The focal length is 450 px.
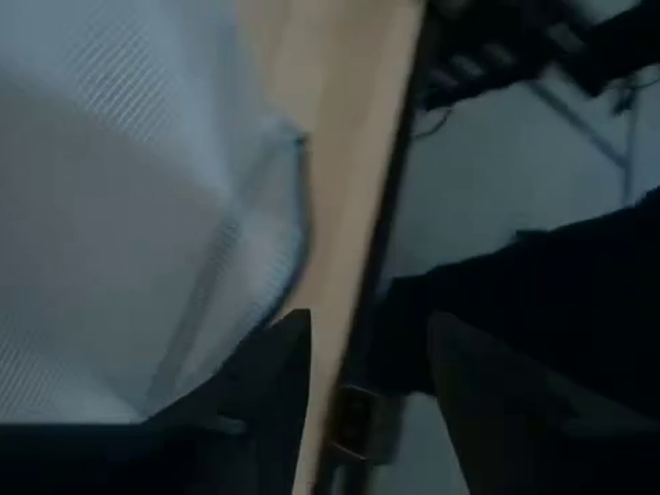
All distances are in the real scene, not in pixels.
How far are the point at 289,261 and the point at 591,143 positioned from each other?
2.074m

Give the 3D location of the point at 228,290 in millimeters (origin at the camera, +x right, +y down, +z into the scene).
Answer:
(-66, 28, 291)

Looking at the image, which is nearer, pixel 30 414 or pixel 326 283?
pixel 30 414

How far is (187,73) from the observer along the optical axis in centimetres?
28.5

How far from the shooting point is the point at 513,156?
1644 mm

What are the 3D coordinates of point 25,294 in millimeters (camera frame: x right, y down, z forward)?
(-159, 25, 230)

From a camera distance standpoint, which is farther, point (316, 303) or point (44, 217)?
point (316, 303)

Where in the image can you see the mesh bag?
[54, 206]

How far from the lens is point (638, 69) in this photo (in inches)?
19.53

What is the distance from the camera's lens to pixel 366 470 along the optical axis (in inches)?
11.90

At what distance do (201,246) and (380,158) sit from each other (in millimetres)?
166

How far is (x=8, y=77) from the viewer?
232 millimetres

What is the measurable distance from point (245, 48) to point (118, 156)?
11.7 cm

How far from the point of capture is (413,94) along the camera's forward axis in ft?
1.289

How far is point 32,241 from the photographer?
0.233m

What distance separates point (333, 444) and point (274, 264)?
141mm

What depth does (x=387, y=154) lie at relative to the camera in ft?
1.224
